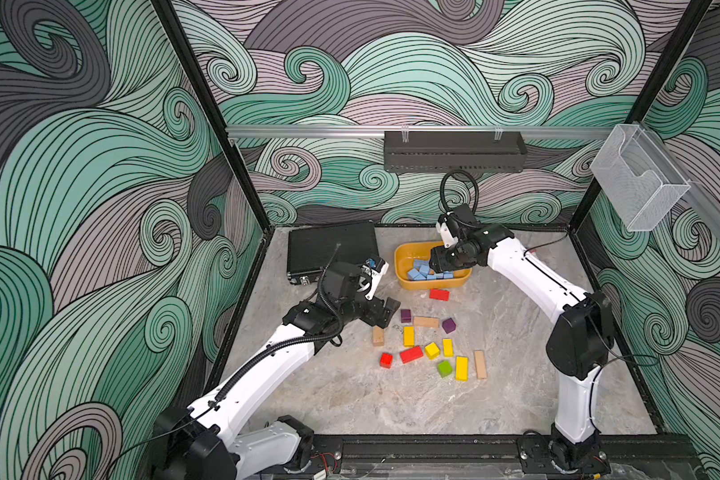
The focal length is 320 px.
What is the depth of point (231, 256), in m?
1.047
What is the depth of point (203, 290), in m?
0.904
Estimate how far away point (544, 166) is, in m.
1.084
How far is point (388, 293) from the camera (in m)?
1.047
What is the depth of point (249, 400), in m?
0.441
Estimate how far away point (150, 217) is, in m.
0.718
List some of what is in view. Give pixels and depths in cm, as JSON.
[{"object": "clear acrylic holder", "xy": [642, 183], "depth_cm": 76.4}, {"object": "red cube", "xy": [385, 359], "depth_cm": 89.1}, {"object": "black briefcase", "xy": [343, 243], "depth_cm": 110.9}, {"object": "green cube", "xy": [445, 368], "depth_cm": 87.3}, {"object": "black base rail", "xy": [337, 457], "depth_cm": 74.2}]
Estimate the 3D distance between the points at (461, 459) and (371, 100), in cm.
96.2
